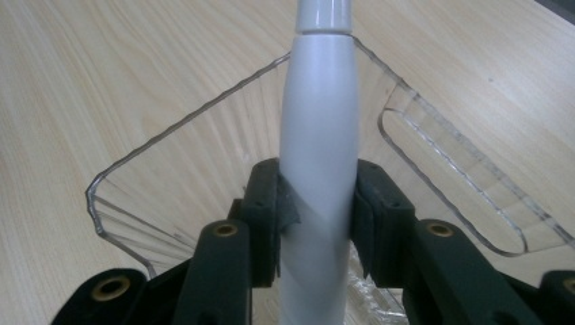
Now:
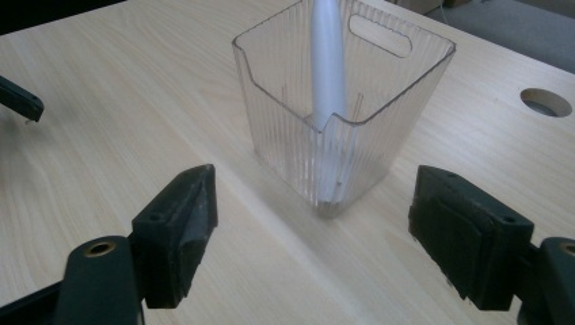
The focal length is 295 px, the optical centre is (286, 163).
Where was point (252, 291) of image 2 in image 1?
out of view
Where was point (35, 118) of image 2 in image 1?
out of view
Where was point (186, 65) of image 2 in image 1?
[131, 65]
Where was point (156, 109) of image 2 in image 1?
[72, 150]
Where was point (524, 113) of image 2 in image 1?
out of view
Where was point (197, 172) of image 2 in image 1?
on the gripper
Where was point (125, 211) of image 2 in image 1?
out of view
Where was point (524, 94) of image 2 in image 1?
out of view
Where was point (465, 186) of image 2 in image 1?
on the gripper
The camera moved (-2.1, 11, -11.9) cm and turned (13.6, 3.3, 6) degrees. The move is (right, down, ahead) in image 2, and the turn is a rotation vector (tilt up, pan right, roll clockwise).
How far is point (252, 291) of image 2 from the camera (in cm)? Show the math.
Match in image 1: out of view, so can't triangulate
Depth by eye ≈ 19.5 cm
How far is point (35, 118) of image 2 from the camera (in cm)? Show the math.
Match in image 1: out of view, so can't triangulate
Depth by eye ≈ 26.4 cm
